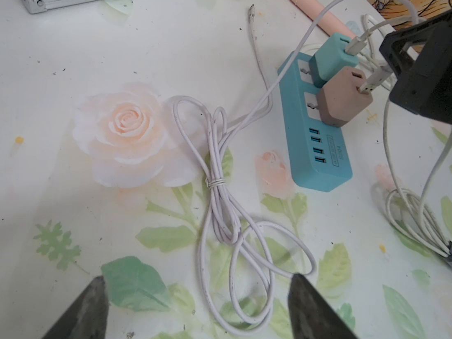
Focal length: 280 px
Input: Compute the lateral displacement of the teal adapter at [330, 58] from the center of the fingertips. Answer in cm. Just the number. Count right as positive.
Output: 14.3
Input: Compute the lateral displacement of the teal power strip at [322, 171] from the center of the fingertips. Answer in cm. Just the number. Use signs: + is right.
Output: 11.7
Input: What forward advance puts the fingertips level with the teal adapter at [330, 58] (cm)? Just the number.
Output: 25.0
Input: Vertical offset of the teal adapter at [330, 58] w.r.t. gripper axis, gripper frame. Answer in cm. Just the number. Use signs: + is up.
Output: 2.0
Input: How much farther forward along the approach axis is the teal power strip at [322, 171] than the fingertips (cm)? Just the number.
Output: 16.4
